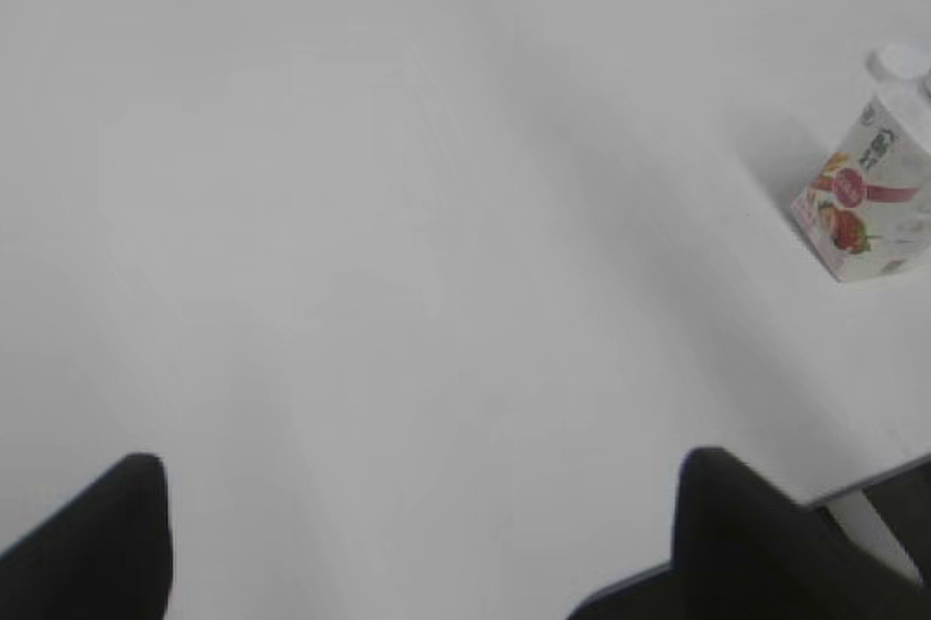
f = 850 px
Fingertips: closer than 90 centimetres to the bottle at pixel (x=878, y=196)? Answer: yes
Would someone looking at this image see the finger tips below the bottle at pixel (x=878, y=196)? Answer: yes
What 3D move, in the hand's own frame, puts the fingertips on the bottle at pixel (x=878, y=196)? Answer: right: 21.8 centimetres, down: 4.0 centimetres, forward: 29.0 centimetres
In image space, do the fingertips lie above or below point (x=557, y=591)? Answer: above
